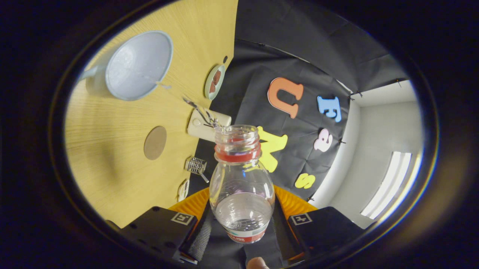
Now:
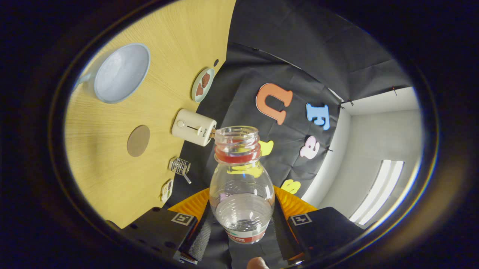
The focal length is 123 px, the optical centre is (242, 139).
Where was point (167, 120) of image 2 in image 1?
[183, 119]
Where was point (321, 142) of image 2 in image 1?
[334, 135]
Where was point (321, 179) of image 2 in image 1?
[334, 172]
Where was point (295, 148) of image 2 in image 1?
[309, 141]
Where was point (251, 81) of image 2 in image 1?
[261, 76]
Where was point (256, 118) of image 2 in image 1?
[269, 112]
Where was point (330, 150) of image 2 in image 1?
[343, 142]
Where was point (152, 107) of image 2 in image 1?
[167, 106]
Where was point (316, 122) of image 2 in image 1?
[327, 115]
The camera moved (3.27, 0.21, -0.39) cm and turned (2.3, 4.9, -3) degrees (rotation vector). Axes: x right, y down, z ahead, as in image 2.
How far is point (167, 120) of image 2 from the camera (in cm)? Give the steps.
Same point in image 1: (183, 119)
Lens distortion: too large to triangulate
Estimated depth ≈ 37.8 cm
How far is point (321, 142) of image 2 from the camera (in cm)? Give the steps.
Same point in image 1: (334, 135)
Lens distortion: too large to triangulate
Estimated depth ≈ 120.2 cm
